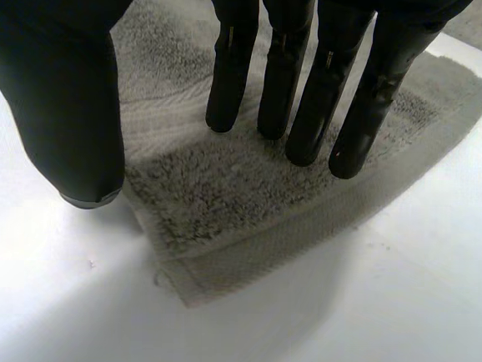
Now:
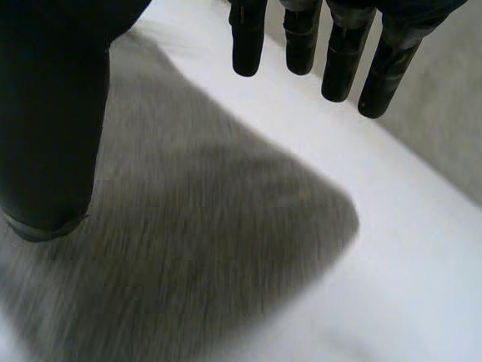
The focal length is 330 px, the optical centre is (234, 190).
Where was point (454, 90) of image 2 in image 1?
out of view
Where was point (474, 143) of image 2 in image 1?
out of view
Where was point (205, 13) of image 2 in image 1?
out of view
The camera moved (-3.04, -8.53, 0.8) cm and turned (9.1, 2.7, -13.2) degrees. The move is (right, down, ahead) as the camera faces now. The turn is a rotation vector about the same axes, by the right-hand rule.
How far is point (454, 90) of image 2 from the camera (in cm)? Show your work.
Match in image 1: out of view, so can't triangulate
Estimated depth ~ 55.7 cm
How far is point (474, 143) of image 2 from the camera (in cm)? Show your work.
Match in image 1: out of view, so can't triangulate
Estimated depth ~ 54.7 cm
